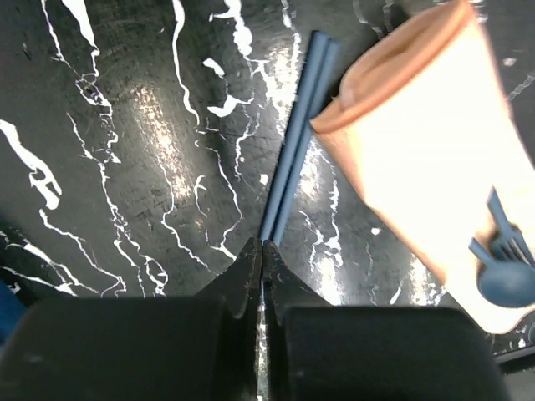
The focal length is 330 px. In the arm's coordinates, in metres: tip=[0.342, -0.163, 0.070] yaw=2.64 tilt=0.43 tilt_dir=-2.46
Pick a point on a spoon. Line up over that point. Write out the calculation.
Spoon: pixel (506, 283)
Where the gripper would land: (249, 193)
Offset right in the picture ~ 0.188 m
Offset up in the picture ~ -0.075 m
Picture right, in the arm's axes = (cos(yaw), sin(yaw)) = (cos(2.64), sin(2.64)) = (-0.877, 0.481)
Picture up, in the arm's axes = (-sin(yaw), cos(yaw)) = (-0.481, -0.877)
Move = offset right * picture right + offset up * picture up = 0.188 * (-0.877, 0.481) + (-0.075) * (-0.481, -0.877) = (-0.129, 0.156) m
Goal = tip + move = (0.342, -0.163) + (-0.129, 0.156) = (0.213, -0.007) m
Length of the move = sqrt((-0.129)**2 + 0.156**2) = 0.202 m
Already lined up (within 0.02 m)? 0.202 >= 0.02, so no
